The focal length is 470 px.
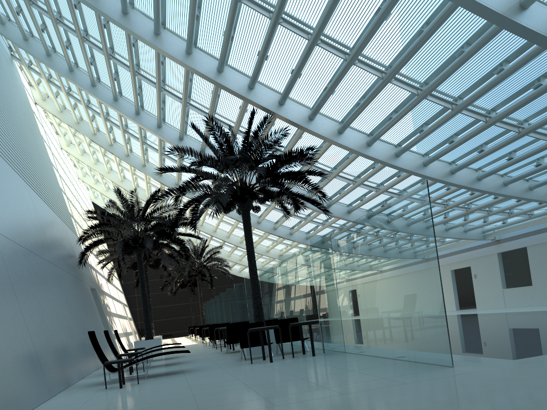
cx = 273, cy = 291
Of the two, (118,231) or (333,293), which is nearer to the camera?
(333,293)

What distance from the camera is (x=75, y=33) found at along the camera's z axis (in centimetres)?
1529

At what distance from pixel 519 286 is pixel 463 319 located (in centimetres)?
859

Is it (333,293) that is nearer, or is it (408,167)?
(333,293)

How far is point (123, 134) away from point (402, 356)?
18.4 metres

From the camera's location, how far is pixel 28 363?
7895 mm

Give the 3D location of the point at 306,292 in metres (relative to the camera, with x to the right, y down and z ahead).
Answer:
(0.88, 0.02, 12.52)

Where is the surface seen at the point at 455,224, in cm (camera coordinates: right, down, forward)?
(802, -296, 2053)

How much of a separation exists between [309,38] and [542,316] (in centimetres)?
1050

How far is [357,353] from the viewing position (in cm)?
963

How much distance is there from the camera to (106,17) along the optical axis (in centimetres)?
1256

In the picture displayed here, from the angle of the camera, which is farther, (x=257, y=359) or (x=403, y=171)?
(x=403, y=171)

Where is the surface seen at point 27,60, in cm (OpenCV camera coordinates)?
(-1091, -1025, 2065)

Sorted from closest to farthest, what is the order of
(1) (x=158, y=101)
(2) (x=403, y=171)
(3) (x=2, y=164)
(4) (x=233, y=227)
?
(3) (x=2, y=164), (2) (x=403, y=171), (1) (x=158, y=101), (4) (x=233, y=227)

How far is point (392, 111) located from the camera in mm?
12563

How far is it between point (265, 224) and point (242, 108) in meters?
11.4

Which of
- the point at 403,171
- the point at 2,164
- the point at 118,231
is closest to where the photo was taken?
the point at 2,164

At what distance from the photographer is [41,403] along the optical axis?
7.88 meters

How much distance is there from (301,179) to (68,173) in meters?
19.9

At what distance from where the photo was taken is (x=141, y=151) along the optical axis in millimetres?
22348

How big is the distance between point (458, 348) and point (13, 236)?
30.6 ft

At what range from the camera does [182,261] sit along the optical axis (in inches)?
1211

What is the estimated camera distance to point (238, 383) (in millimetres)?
7520
